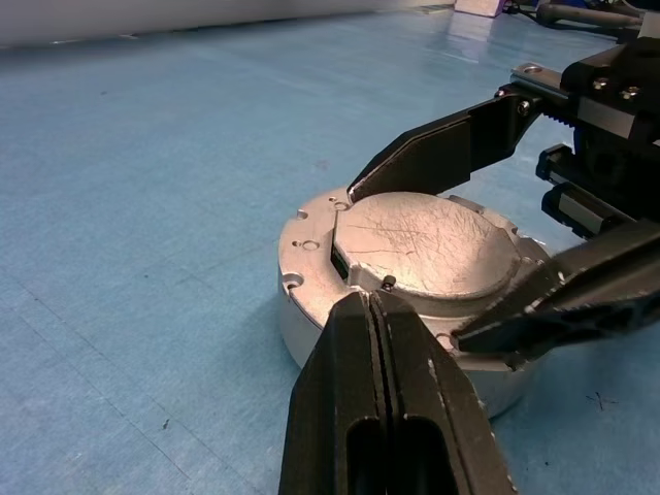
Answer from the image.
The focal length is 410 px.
What's the depth to the motor housing at (310, 299), in inches? Answer in JSON. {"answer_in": 4.4}
What's the camera depth reading for the point at (596, 441), in inches? Answer in JSON. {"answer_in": 5.1}
Tell me how far it is between the point at (19, 264) and the motor housing at (310, 299). I need it in inches. Answer in JSON. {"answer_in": 5.4}
Who is nearer to the camera, the point at (19, 264) or the point at (102, 219)? Answer in JSON. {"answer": "point at (19, 264)"}
I'm trying to figure out if the point at (532, 93) or the point at (218, 47) is closer to the camera. Which? Answer in JSON. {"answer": "point at (532, 93)"}
